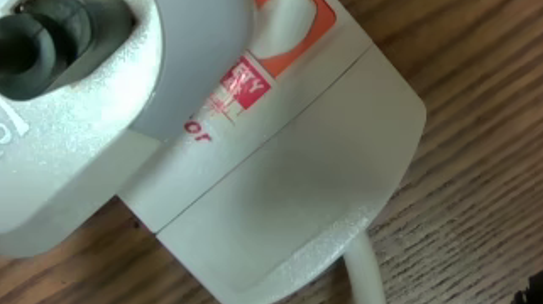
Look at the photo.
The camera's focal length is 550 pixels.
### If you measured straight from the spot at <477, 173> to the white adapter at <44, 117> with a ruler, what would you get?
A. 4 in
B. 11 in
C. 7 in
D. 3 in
A

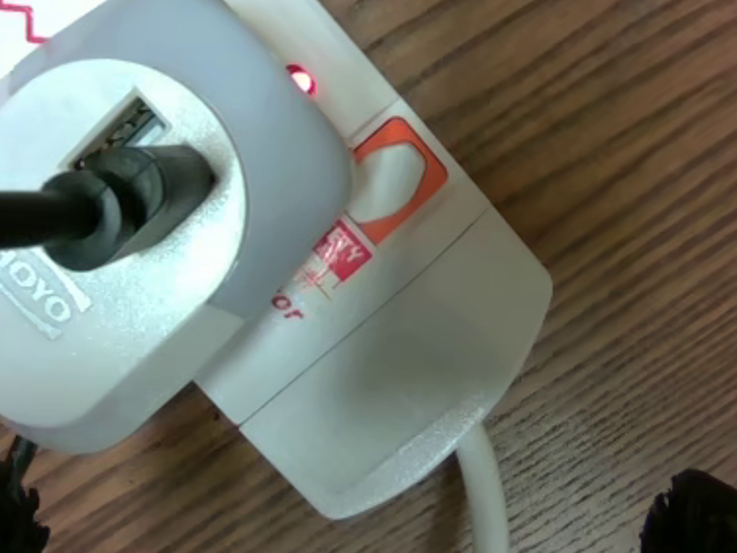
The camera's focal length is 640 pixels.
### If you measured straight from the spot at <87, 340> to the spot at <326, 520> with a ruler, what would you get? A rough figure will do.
4 in.

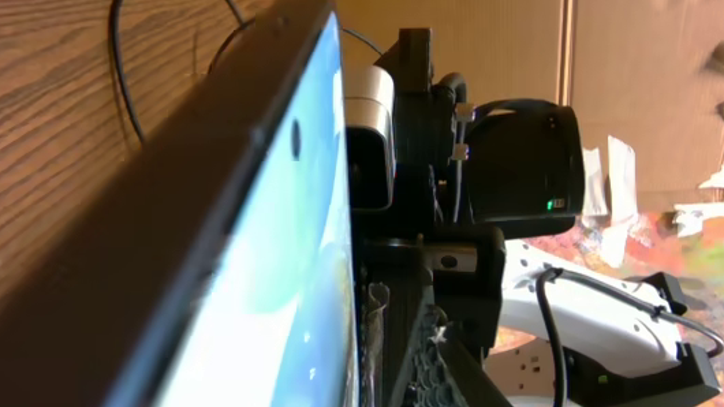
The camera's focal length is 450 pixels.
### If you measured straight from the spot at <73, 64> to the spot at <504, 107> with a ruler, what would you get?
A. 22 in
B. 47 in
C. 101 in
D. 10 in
D

